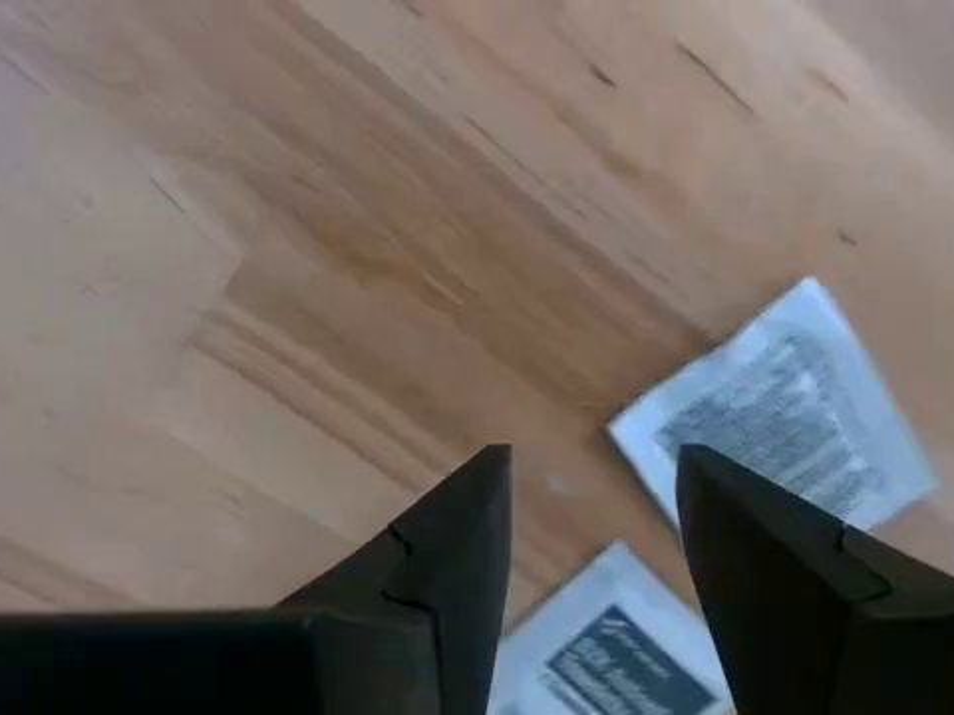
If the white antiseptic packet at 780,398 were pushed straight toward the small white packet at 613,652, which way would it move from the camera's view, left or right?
left

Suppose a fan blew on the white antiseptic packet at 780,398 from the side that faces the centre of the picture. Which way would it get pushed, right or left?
right

